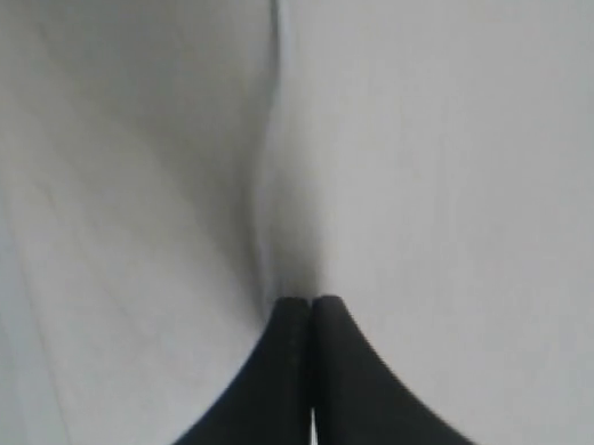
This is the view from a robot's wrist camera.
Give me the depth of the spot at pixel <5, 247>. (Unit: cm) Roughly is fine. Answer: About 11 centimetres.
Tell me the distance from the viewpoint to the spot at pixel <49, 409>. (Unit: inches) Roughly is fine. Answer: About 5 inches.
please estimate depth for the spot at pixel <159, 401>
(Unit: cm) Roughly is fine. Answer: About 13 centimetres.
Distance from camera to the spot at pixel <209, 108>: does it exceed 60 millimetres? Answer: Yes.
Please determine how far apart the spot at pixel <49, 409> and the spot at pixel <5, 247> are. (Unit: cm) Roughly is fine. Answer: About 4 centimetres.
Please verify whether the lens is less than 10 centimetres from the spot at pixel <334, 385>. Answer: Yes.
